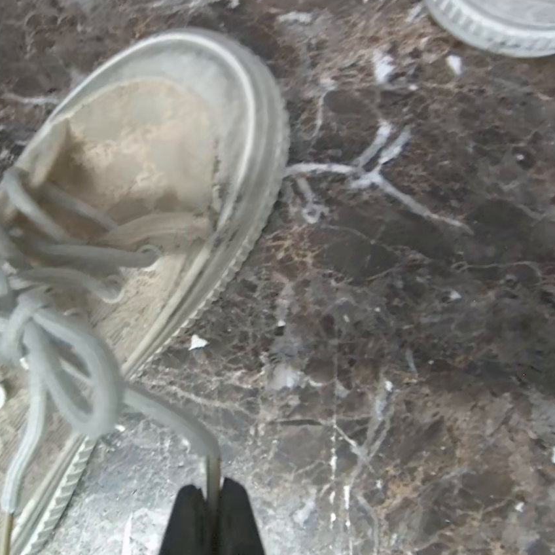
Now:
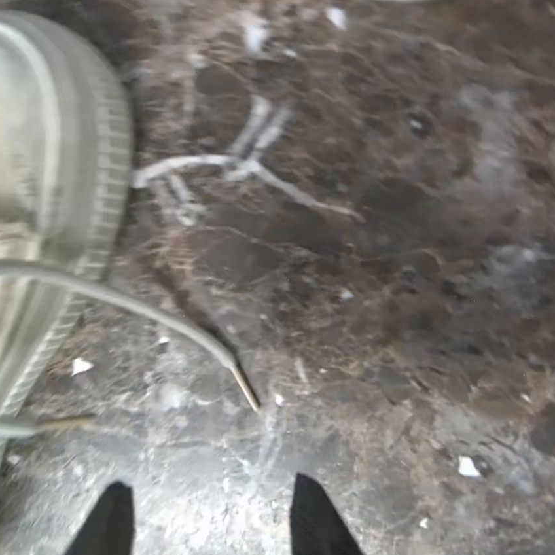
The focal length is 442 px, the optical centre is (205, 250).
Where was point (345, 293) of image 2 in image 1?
[453, 294]
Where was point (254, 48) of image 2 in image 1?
[381, 79]
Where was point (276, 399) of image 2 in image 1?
[386, 385]
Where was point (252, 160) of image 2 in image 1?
[375, 172]
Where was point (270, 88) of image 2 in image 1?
[394, 114]
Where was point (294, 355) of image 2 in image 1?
[405, 346]
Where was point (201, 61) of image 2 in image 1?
[333, 85]
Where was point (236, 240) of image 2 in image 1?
[356, 240]
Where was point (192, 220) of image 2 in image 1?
[315, 219]
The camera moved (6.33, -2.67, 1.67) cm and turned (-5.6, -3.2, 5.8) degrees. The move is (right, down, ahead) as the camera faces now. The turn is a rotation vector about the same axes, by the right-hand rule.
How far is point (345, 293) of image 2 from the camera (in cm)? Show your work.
In image 1: (453, 294)
Lens distortion: small
With the camera's turn undone = (453, 294) rotated by (5.6, 3.2, -5.8) degrees = (487, 224)
Disparity in x = 487 - 345 = 142 px
Pixels from centre = 487 - 205 = 282 px
Depth = (focal length * move right - pixels from centre * move ahead) / disparity = (442 * 6.33 - 282 * 1.67) / 142 = (2797.86 - 470.94) / 142 = 2326.92 / 142 = 16.4 cm
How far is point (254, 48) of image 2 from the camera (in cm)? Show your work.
In image 1: (381, 79)
Lens distortion: small, but non-square pixels can throw off triangulation
Estimated depth ~ 17.2 cm
